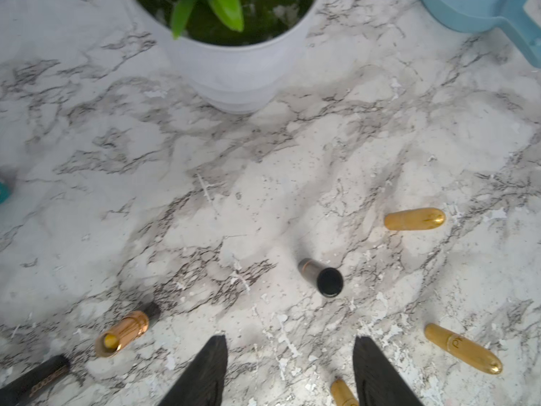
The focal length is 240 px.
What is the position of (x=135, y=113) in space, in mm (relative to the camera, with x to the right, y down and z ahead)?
(-132, -82, 251)

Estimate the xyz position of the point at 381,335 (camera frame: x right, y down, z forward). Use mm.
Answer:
(116, 130, 240)

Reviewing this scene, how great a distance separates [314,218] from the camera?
0.818 feet

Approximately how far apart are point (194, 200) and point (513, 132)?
1.263 ft

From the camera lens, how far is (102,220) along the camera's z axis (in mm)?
237

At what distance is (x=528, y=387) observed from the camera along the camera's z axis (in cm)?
24.5

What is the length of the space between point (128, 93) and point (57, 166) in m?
0.091

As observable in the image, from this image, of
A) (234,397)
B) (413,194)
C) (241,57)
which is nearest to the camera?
(241,57)

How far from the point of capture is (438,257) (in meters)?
0.254

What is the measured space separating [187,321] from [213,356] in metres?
0.171

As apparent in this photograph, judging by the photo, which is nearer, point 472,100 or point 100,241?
point 100,241

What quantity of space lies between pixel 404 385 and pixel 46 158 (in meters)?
0.313

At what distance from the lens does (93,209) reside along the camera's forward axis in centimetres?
23.7

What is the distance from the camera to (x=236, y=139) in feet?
0.832

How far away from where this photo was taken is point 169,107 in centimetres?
25.4

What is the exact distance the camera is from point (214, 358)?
3.21 inches

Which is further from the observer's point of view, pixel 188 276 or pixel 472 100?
pixel 472 100

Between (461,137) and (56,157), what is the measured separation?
0.428m

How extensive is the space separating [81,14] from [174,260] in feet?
0.816

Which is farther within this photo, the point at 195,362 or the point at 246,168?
the point at 246,168

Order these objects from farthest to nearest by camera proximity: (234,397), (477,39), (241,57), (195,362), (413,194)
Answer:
(477,39), (413,194), (234,397), (241,57), (195,362)

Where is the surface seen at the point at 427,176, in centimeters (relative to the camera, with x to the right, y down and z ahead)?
(18.0, -2.8, 26.4)

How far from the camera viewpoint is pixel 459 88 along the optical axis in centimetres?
27.9
